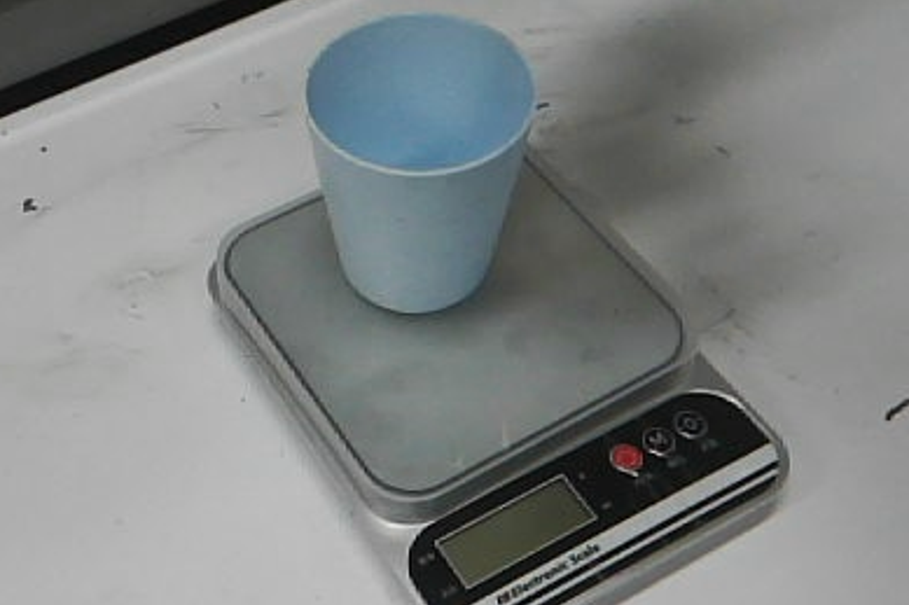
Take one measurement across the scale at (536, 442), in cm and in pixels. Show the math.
Physical size ≈ 14.4 cm
Edges: (338, 476), (652, 273)
Size in the image = √((652 − 338)² + (476 − 273)²) = 374 px
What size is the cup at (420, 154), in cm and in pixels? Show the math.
Physical size ≈ 10.0 cm
Edges: (420, 15), (420, 311)
Size in the image = 311 − 15 = 296 px
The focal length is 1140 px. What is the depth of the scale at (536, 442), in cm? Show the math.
Distance from the camera = focal length × physical size ÷ size in the image = 1140 × 14.4 ÷ 374 = 43.9 cm
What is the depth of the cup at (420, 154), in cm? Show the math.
Distance from the camera = focal length × physical size ÷ size in the image = 1140 × 10.0 ÷ 296 = 38.5 cm
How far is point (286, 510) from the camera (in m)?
0.426
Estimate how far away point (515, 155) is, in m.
0.361
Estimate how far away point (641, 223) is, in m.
0.497
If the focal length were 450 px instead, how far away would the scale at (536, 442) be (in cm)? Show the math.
Distance from the camera = focal length × physical size ÷ size in the image = 450 × 14.4 ÷ 374 = 17.3 cm
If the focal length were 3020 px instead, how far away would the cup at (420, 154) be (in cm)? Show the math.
Distance from the camera = focal length × physical size ÷ size in the image = 3020 × 10.0 ÷ 296 = 102.0 cm
